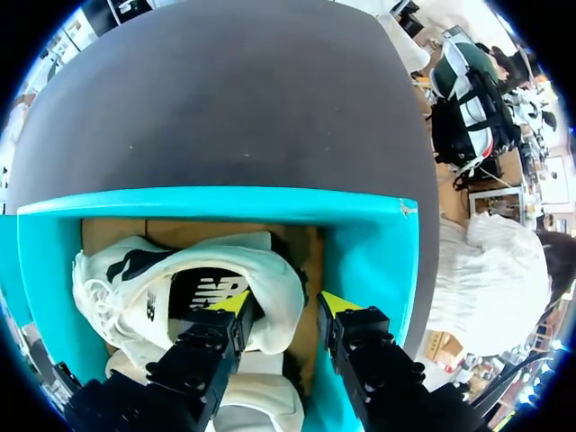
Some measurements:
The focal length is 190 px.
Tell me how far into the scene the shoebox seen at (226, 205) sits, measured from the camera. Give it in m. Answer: approx. 0.072 m
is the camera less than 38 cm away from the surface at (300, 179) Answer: yes
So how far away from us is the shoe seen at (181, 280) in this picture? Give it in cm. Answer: approx. 15.0 cm
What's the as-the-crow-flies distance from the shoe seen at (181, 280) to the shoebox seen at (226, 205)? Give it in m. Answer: approx. 0.123 m
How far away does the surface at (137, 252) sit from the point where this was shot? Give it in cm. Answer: approx. 13.7 cm
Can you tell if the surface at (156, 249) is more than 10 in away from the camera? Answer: no
